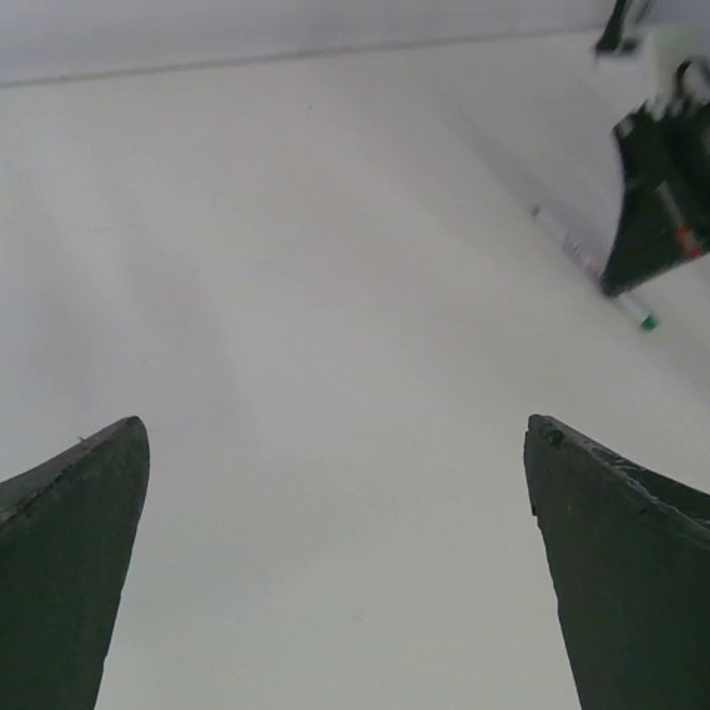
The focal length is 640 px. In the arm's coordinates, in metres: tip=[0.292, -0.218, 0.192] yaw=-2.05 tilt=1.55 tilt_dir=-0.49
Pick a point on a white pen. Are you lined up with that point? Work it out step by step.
White pen: at (629, 303)
Where the gripper would land if lowered straight down: (270, 641)
Error right in the image ~ 0.247 m
Error up in the image ~ 0.240 m
Image right, in the arm's axes = (cos(yaw), sin(yaw)) = (cos(-2.05), sin(-2.05)) = (-0.461, -0.887)
Image up, in the arm's axes = (-sin(yaw), cos(yaw)) = (0.887, -0.461)
Move = error right * image right + error up * image up = 0.247 * (-0.461, -0.887) + 0.240 * (0.887, -0.461) = (0.099, -0.330) m
Target = tip + move = (0.292, -0.218) + (0.099, -0.330) = (0.391, -0.548) m
Length of the move = sqrt(0.099**2 + (-0.330)**2) = 0.345 m
Lined up (within 0.02 m)? 0.345 >= 0.02, so no
